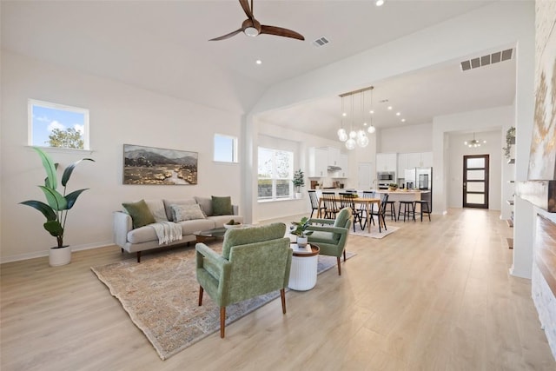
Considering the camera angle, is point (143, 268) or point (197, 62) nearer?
point (143, 268)

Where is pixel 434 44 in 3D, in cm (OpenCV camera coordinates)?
(239, -215, 372)

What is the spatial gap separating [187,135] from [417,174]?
8820 millimetres

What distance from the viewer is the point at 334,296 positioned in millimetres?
2707

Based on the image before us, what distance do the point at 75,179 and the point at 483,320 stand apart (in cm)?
606

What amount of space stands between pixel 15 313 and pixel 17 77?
358 cm

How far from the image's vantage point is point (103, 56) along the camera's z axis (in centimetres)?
424

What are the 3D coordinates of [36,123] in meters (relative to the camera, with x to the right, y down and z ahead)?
(-4.03, -1.03, 4.07)

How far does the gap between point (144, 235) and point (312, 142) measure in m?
7.30

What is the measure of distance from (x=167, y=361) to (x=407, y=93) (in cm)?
772

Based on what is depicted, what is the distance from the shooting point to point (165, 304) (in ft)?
8.23

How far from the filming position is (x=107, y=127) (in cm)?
470

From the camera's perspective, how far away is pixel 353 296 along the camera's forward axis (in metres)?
2.71

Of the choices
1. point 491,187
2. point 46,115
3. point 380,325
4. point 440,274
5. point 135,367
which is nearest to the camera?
point 135,367

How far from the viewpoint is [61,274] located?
3.32 metres

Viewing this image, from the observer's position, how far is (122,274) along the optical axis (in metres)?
3.30

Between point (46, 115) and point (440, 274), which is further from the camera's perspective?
point (46, 115)

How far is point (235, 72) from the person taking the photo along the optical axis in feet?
18.3

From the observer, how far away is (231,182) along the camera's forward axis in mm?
6883

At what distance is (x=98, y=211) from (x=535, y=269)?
6455 millimetres

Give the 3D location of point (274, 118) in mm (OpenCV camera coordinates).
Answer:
(-98, -2163, 7879)

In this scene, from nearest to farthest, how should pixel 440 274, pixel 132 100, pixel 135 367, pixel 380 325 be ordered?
pixel 135 367
pixel 380 325
pixel 440 274
pixel 132 100
